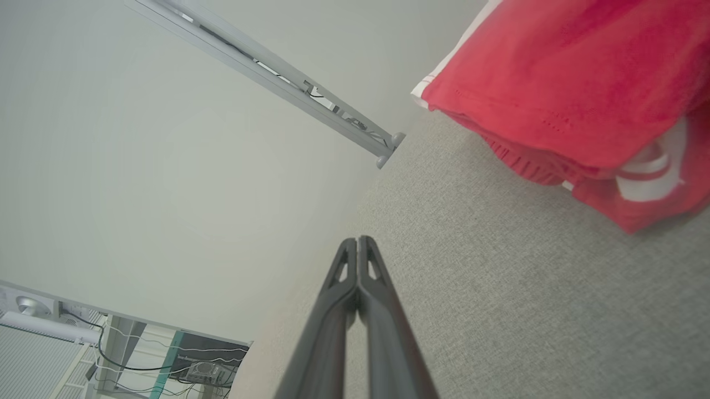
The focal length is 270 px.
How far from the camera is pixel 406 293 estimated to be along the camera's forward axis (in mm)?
234

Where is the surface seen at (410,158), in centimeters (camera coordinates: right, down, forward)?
(7.1, -7.9, 34.5)

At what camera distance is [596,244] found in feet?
0.445

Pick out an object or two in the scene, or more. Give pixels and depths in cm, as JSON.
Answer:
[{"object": "garment", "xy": [576, 88], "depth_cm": 11.8}]

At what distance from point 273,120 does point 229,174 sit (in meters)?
0.195

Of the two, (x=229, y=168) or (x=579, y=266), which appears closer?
(x=579, y=266)

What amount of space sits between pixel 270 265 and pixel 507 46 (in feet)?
2.847

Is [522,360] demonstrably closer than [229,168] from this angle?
Yes

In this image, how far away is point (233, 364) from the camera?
4.801 feet

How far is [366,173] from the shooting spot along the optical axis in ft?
2.523

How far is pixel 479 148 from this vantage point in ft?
0.783

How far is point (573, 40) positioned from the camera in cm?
13.1

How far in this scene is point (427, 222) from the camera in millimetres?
254

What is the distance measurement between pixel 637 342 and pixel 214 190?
837 millimetres

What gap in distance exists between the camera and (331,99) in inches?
26.22

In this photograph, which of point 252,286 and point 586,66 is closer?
point 586,66

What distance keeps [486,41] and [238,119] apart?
636mm

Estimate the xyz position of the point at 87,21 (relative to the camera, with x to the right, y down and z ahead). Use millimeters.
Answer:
(-543, -407, 521)
